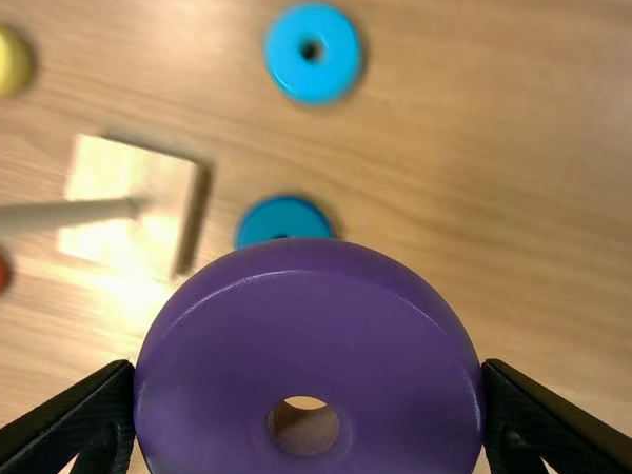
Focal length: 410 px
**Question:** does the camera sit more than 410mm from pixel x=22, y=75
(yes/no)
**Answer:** no

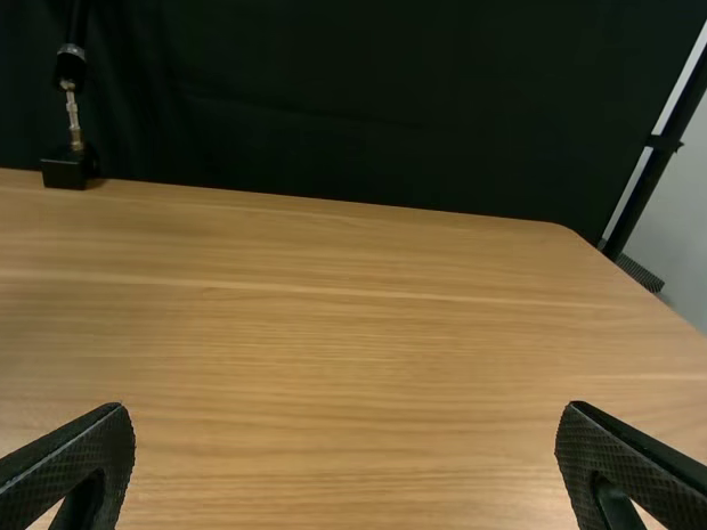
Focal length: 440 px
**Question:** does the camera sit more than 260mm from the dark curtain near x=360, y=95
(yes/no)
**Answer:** yes

